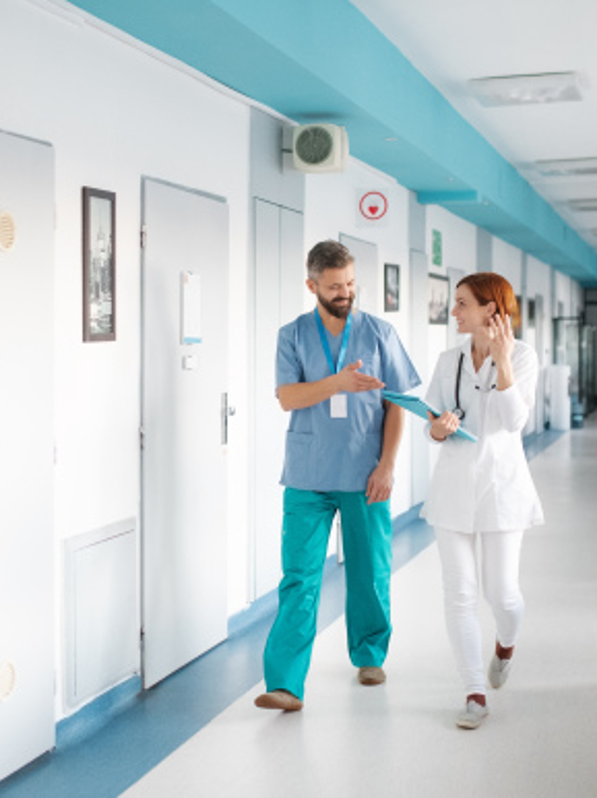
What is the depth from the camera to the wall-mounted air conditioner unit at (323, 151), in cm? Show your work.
Edge pixels: (290, 149), (348, 149)
True size across the view ~ 29.9 cm
Size in the image = 348 - 290 = 58 px
Focal length ~ 1100 px
Depth = focal length * true size / size in the image = 1100 * 29.9 / 58 = 567.1 cm
